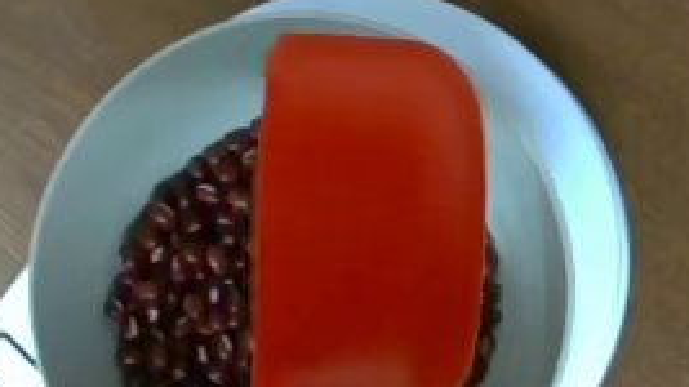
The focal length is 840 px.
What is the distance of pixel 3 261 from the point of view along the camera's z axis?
282 mm

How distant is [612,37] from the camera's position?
26.0 centimetres

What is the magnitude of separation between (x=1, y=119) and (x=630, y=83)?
0.674ft

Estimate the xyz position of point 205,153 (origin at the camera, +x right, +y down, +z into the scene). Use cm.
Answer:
(-3.7, -1.0, 22.3)

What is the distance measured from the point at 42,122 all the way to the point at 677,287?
21.0 centimetres

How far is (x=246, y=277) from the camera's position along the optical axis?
0.21 m

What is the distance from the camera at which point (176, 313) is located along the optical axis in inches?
8.37

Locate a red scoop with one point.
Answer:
(367, 218)

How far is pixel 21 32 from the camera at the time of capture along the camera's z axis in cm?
29.2

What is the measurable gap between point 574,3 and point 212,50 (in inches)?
4.82

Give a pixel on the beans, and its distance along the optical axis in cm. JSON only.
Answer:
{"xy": [184, 295], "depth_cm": 21.3}

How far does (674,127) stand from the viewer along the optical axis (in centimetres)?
25.4

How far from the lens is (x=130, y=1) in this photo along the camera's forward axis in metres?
0.29

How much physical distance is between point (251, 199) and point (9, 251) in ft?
0.37

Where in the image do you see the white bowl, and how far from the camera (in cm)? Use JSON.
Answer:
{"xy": [81, 192], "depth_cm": 19.6}

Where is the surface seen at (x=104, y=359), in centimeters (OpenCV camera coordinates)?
(-6.0, 4.1, 20.1)

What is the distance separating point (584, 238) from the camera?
214 mm
